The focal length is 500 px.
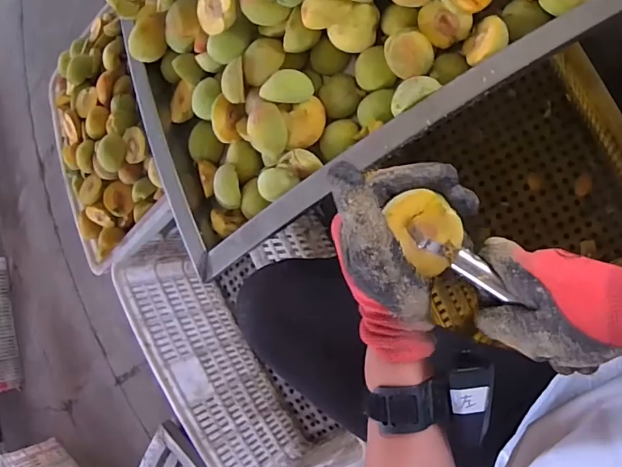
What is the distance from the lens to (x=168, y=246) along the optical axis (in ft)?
3.406

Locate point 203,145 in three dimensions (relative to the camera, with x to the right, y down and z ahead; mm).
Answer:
(-145, -109, 636)

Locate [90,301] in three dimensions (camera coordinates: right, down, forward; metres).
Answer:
(-0.702, 0.205, 1.423)

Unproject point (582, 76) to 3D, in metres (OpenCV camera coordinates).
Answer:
(0.339, -0.206, 0.547)

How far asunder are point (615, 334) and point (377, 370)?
0.169 meters

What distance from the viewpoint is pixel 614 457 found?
0.790 feet

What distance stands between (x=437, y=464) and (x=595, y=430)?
119mm

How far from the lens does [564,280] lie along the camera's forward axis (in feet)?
0.889

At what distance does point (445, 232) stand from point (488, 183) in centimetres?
56.4

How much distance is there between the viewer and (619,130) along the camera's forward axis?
514 millimetres

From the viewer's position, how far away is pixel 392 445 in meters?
0.342

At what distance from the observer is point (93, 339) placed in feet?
4.635

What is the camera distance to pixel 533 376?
42.8 centimetres

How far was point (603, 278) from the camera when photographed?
0.260 meters

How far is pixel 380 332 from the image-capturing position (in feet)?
1.123
